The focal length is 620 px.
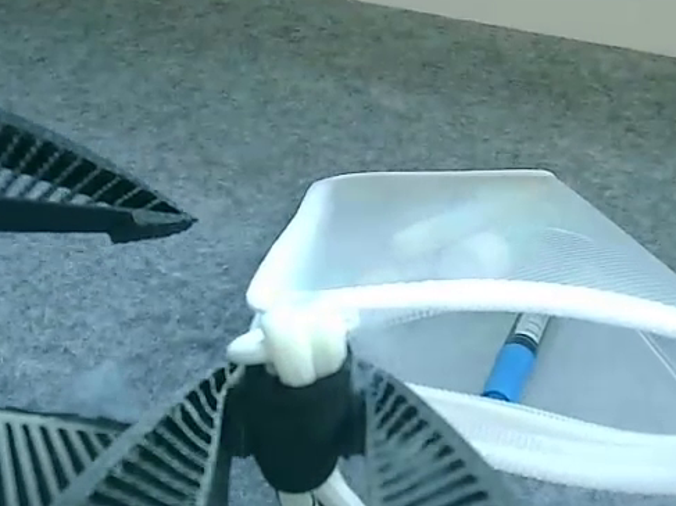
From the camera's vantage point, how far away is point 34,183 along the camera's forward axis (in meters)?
0.124

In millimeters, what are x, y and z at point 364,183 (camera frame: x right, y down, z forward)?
(13, -35, 316)

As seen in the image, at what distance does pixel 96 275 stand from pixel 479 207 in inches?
7.49

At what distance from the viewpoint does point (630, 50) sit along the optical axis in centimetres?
45.2

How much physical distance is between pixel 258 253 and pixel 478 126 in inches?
6.60

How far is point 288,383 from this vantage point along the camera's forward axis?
0.336 feet

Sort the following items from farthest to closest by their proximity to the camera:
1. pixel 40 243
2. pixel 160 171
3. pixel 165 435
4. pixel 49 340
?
1. pixel 160 171
2. pixel 40 243
3. pixel 49 340
4. pixel 165 435

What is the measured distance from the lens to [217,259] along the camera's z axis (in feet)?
1.044

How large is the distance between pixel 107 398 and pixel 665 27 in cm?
42.5

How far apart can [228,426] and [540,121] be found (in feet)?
1.138

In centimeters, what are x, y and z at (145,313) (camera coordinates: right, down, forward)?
(-9.1, 2.9, 29.5)

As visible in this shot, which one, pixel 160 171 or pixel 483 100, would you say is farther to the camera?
pixel 483 100

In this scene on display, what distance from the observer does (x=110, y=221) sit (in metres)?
0.134

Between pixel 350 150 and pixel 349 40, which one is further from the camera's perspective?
pixel 349 40

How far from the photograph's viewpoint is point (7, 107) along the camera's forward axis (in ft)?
1.346

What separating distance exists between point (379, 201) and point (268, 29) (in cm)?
23.8

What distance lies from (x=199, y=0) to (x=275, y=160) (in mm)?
213

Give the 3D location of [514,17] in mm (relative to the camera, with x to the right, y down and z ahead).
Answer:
(131, -176, 467)

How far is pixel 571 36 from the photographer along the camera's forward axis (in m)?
0.462

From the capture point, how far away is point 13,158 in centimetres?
12.1

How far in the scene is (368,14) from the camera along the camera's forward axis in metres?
0.488

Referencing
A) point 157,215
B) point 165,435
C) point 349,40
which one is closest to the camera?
point 165,435

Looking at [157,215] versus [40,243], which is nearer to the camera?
[157,215]
